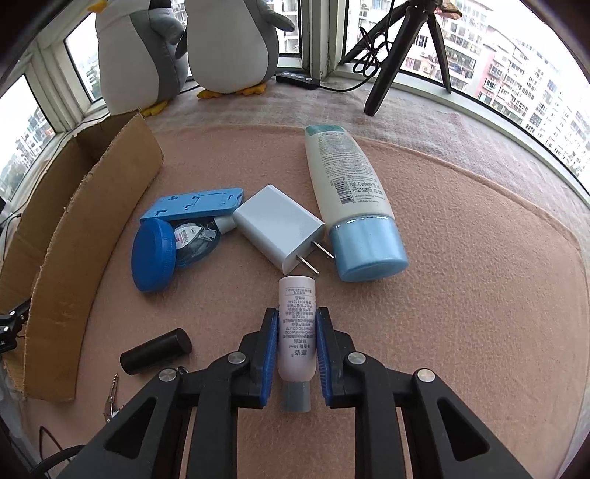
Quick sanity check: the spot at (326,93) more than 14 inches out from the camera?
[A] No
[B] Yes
[A]
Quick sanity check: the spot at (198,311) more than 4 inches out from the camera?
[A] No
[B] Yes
[B]
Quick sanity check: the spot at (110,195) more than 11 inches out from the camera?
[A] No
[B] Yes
[A]
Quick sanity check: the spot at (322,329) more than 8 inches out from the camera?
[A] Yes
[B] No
[B]
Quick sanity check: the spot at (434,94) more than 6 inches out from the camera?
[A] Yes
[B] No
[A]
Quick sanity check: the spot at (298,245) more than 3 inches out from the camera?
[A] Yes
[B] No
[A]
